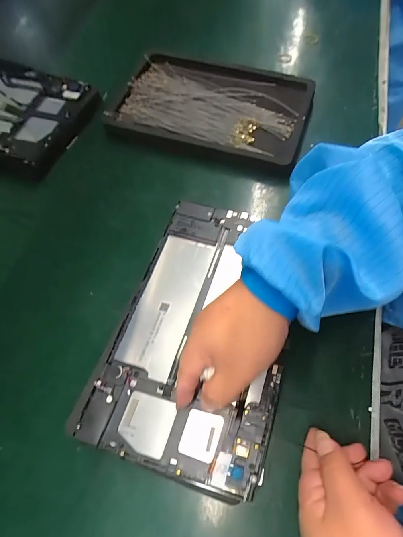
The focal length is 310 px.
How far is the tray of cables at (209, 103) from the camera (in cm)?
42.1
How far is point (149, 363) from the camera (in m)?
0.273
